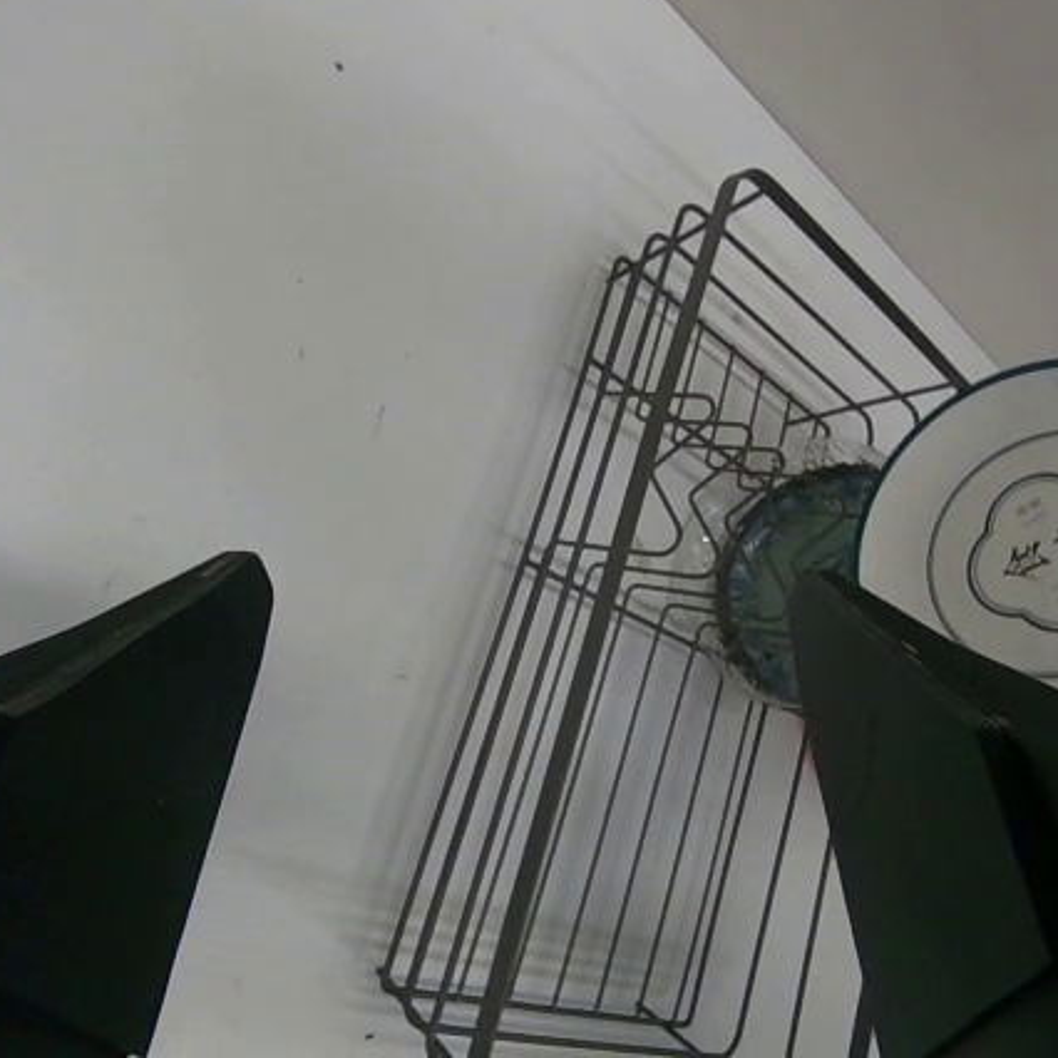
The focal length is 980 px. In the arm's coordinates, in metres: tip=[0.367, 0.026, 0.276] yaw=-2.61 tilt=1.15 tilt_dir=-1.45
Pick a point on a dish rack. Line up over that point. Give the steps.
Dish rack: at (622, 882)
Going straight down, the gripper lands at: (49, 572)
Offset right in the image ≈ 0.291 m
Offset up in the image ≈ -0.161 m
Image right, in the arm's axes = (cos(yaw), sin(yaw)) = (cos(-2.61), sin(-2.61)) = (-0.862, -0.507)
Image up, in the arm's axes = (-sin(yaw), cos(yaw)) = (0.507, -0.862)
Move = offset right · image right + offset up · image up = 0.291 · (-0.862, -0.507) + (-0.161) · (0.507, -0.862) = (-0.332, -0.009) m
Goal = tip + move = (0.367, 0.026) + (-0.332, -0.009) = (0.035, 0.017) m
Distance to move = √((-0.332)² + (-0.009)²) = 0.332 m
Lined up before moving (within 0.02 m)? 0.332 ≥ 0.02, so no
